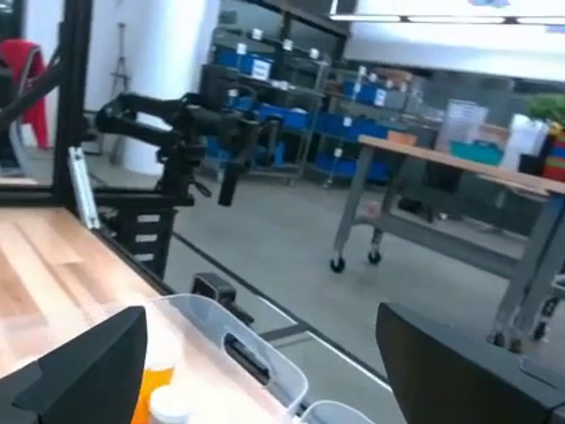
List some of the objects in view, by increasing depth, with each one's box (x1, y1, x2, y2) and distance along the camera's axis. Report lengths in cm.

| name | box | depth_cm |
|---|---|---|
| blue storage bin | [450, 142, 503, 166] | 239.4 |
| metal shelving unit | [310, 66, 440, 188] | 436.5 |
| blue storage bin | [343, 81, 382, 104] | 462.9 |
| metal shelving unit | [210, 27, 330, 184] | 493.2 |
| blue storage bin | [317, 113, 388, 142] | 504.3 |

